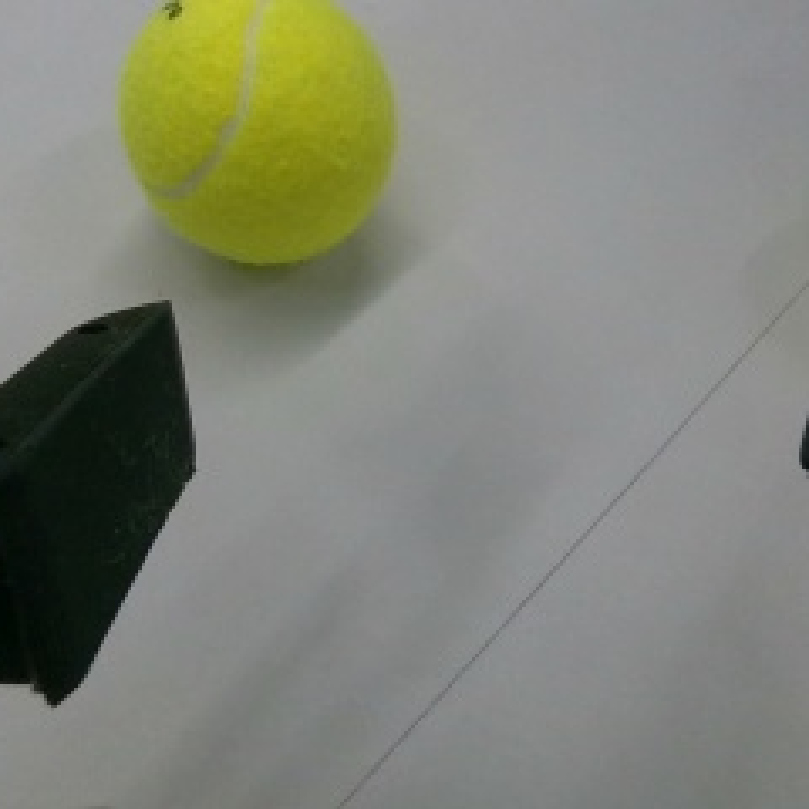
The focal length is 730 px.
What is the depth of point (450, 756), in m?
0.15
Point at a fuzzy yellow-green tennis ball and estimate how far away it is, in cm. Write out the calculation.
Position in the image: (254, 92)
Opposite edges: (123, 133), (392, 133)
Size in pixels = 392 - 123 = 269 px
True size ≈ 6.0 cm
Distance from the camera = focal length × true size / size in pixels = 730 × 6.0 / 269 = 16.3 cm
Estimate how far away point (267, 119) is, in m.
0.15
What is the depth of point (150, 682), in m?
0.15
